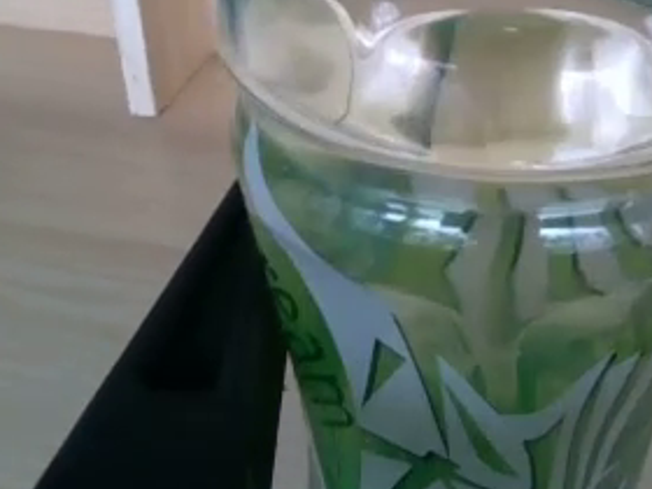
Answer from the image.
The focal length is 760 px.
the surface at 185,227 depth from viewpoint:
16.0 inches
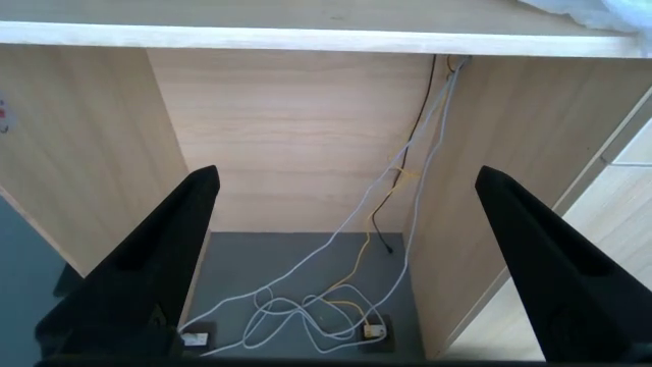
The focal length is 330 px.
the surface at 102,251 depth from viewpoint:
27.8 inches
